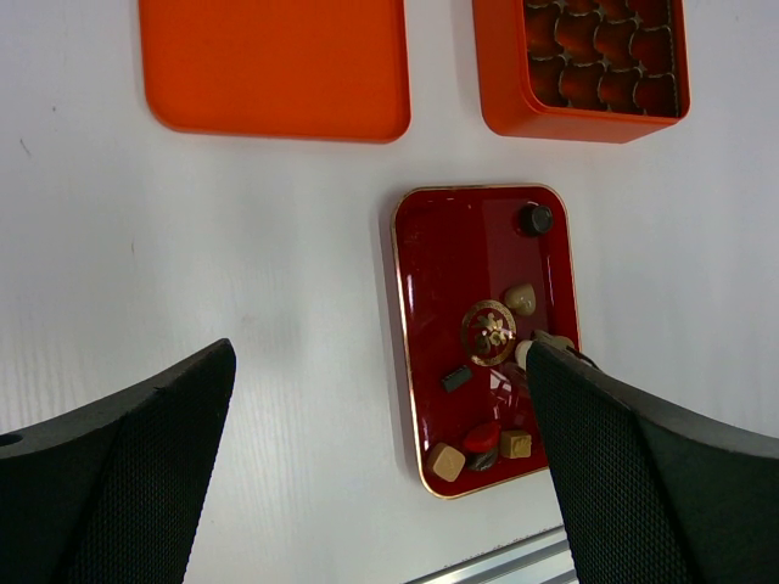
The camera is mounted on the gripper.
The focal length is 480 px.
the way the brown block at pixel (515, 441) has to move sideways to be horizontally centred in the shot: left.
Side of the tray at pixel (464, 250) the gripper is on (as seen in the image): left
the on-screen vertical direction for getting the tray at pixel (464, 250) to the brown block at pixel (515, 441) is down
